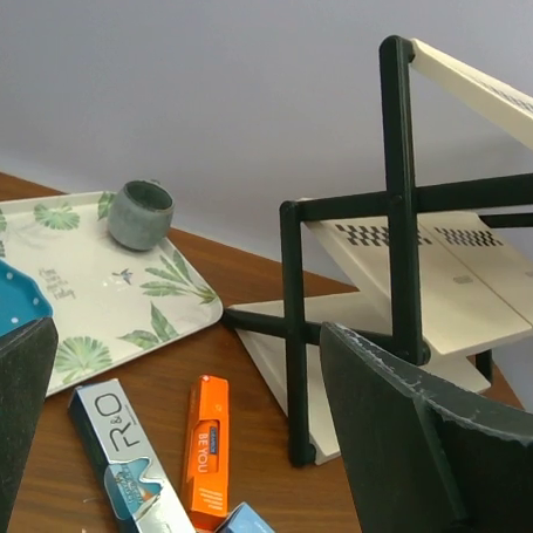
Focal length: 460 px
Left or right: which way does the leaf-printed white tray at pixel <124, 303> travel to reach the orange carton at pixel <207, 448> in this shot?

Right.

The leaf-printed white tray at pixel <124, 303> won't move. To reach it, does the orange carton at pixel <207, 448> go up or down in the image?

Up.

Is the width of the round grey-green glazed mug larger than 20 cm? Reply YES or NO.

NO.

